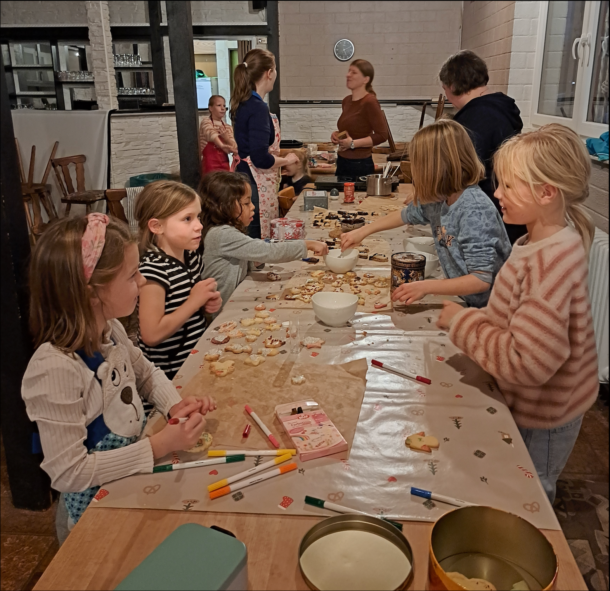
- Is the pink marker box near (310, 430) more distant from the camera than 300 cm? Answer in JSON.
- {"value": false}
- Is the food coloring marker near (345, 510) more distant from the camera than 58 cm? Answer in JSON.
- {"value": true}
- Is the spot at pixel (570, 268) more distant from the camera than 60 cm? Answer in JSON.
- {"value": true}
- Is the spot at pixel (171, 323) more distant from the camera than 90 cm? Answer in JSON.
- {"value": true}
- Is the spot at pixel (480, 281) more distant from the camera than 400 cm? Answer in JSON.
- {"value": false}
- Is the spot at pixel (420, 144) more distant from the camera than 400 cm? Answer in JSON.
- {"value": false}
